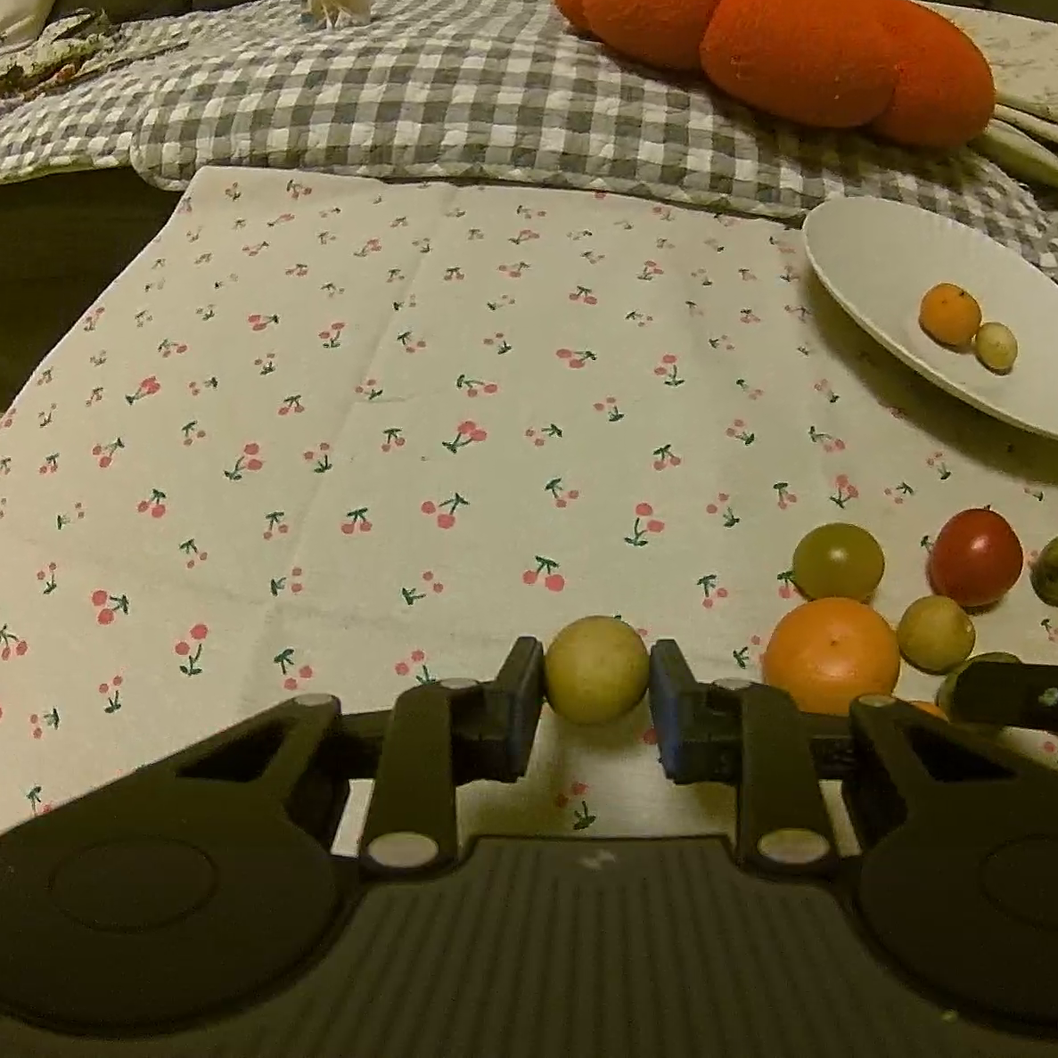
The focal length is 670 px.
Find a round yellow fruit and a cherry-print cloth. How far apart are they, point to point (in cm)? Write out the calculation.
Round yellow fruit: pixel (598, 665), depth ≈ 14.0 cm
Cherry-print cloth: pixel (356, 436), depth ≈ 24.6 cm
Offset across the image ≈ 11.2 cm
Depth offset = 24.6 − 14.0 = 10.6 cm
Distance = √(offset across the image² + depth offset²) = √(11.2² + 10.6²) = 15.4 cm
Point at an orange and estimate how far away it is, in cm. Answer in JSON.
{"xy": [831, 653], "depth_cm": 17.6}
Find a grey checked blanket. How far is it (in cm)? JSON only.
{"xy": [460, 77], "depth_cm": 36.8}
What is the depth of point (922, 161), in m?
0.414
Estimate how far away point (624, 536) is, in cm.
23.3
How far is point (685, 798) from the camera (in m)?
0.176
